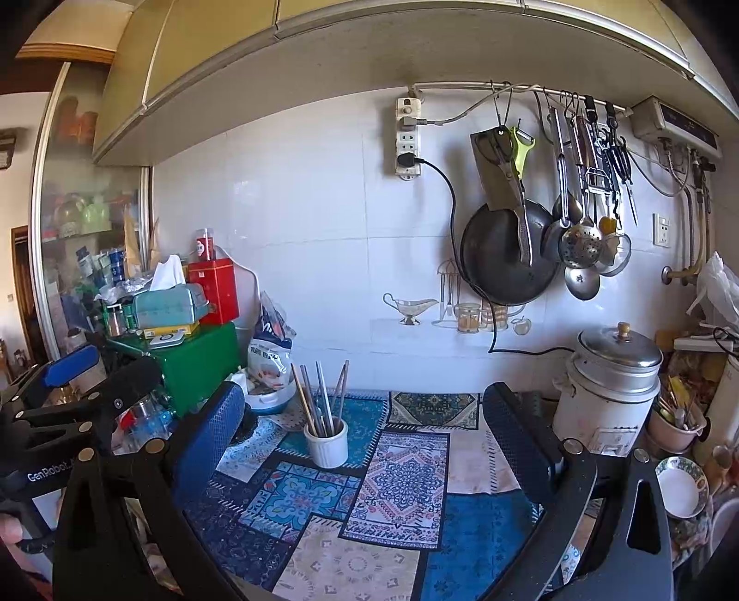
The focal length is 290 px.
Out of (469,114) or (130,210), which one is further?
(130,210)

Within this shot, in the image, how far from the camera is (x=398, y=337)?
0.67m

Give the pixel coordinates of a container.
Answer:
(675, 426)

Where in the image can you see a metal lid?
(620,349)

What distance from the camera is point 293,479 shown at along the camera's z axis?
1.565 feet

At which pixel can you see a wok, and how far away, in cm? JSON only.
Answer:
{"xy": [508, 258], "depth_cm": 48.9}

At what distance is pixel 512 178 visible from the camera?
1.417 feet

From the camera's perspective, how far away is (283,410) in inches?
26.56

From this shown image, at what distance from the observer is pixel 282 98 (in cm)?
51.1

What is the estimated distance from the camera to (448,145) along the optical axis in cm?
52.3

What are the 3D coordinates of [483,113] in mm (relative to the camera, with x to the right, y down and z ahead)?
(262, -413, 473)

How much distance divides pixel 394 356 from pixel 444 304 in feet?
0.58

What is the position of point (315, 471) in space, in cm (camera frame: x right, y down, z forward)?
(-9.4, 33.4, 49.9)

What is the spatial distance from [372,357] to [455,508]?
1.346ft

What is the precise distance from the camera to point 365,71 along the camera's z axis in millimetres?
419

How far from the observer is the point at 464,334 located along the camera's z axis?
2.042 ft

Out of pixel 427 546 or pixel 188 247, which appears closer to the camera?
pixel 427 546

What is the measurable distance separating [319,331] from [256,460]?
0.36 metres

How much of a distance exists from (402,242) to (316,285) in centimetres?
23.2

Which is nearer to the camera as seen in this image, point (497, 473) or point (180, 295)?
point (497, 473)
